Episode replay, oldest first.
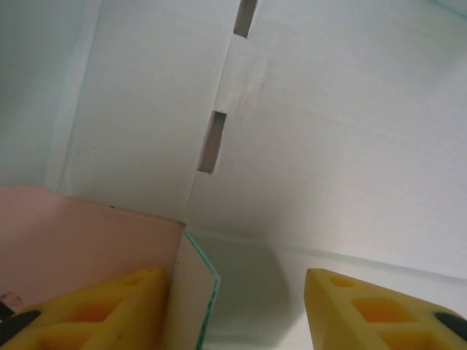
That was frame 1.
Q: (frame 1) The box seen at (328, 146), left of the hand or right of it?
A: right
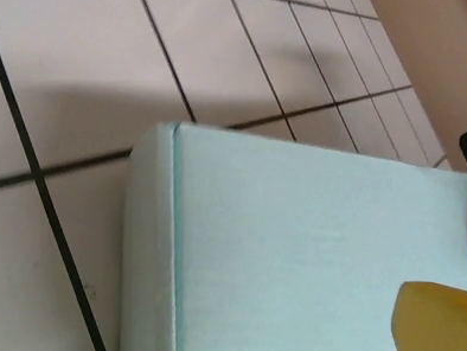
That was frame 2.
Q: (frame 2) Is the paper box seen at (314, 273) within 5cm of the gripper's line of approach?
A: no
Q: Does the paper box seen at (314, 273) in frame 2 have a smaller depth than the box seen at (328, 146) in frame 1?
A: no
